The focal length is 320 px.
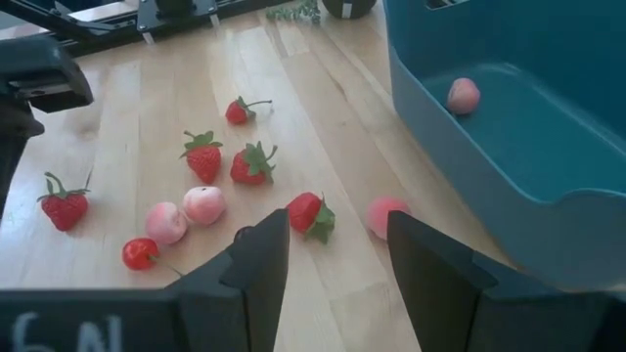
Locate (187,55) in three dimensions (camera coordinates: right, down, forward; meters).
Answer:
(-0.184, -0.173, 0.462)

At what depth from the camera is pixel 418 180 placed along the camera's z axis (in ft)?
0.919

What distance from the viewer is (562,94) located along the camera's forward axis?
1.019 ft

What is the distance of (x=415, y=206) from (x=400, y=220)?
179mm

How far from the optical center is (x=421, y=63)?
338 millimetres

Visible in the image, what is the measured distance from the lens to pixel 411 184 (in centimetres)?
27.8

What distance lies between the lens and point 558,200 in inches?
6.03

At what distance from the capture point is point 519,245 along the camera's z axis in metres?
0.204

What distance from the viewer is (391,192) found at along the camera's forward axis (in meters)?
0.276

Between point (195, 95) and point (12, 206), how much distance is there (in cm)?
21.9

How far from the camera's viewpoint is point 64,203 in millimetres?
279

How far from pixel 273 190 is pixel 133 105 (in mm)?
242

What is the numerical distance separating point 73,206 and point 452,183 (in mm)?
334

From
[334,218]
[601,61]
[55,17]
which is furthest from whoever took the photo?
[55,17]

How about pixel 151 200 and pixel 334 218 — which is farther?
pixel 151 200

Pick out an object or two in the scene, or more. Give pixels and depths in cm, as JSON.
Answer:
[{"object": "strawberry", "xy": [312, 212], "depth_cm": 24.4}]

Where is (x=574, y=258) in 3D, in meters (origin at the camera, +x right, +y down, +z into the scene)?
(0.143, 0.047, 0.171)

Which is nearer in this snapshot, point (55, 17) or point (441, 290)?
point (441, 290)
